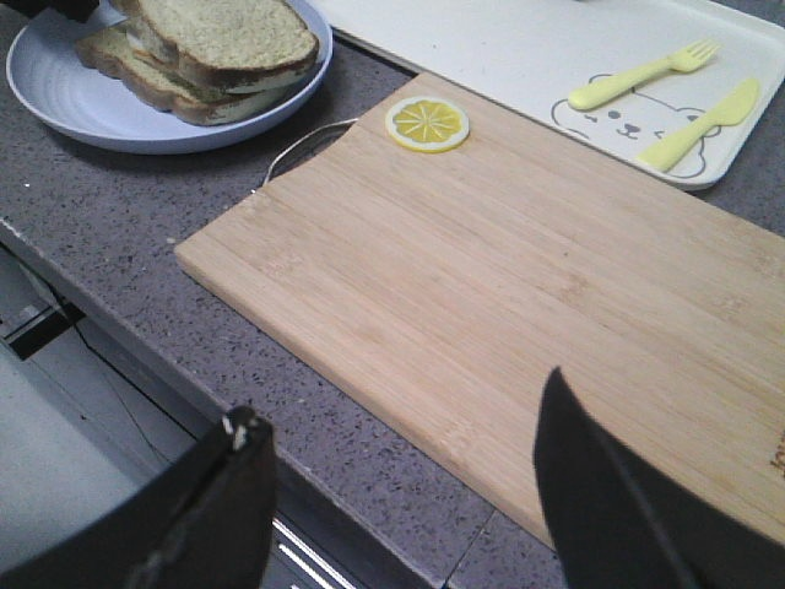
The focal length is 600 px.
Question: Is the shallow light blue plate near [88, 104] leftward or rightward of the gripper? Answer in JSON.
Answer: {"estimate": "left"}

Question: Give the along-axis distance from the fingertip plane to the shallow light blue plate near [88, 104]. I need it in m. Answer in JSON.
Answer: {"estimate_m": 0.351}

